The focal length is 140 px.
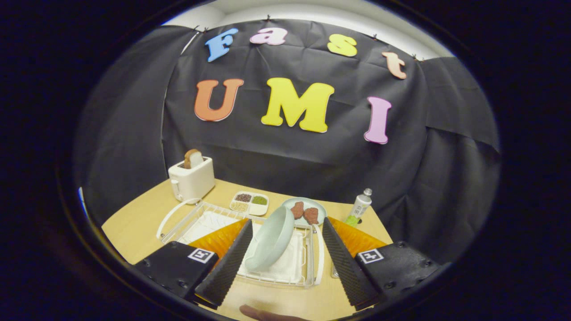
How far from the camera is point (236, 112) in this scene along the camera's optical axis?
68.7cm

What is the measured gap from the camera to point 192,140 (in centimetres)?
73.0

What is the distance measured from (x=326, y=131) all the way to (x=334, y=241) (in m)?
0.676

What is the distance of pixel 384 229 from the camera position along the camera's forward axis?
18.53 inches

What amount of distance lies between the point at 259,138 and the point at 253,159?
136mm

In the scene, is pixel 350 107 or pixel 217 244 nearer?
pixel 217 244

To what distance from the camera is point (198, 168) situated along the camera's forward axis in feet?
1.590

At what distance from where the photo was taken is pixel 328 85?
0.625 metres

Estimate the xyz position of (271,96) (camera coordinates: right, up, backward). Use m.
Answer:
(-0.096, 0.407, -0.660)

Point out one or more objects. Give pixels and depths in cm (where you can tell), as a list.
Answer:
- white toaster (192,179): 44.5 cm
- pale green plate (270,238)
- white wire dish rack (200,218)
- wooden table (134,227)
- small bottle (359,206): 44.3 cm

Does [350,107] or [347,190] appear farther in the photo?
[347,190]

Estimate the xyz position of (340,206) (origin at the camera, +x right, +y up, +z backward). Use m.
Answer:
(0.256, -0.239, -0.663)

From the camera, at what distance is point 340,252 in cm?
8.1

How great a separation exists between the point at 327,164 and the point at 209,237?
71.7cm

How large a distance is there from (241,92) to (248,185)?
607 millimetres

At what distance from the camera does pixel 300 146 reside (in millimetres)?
733

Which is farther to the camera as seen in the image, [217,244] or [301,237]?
[301,237]

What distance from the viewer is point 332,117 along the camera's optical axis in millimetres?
678
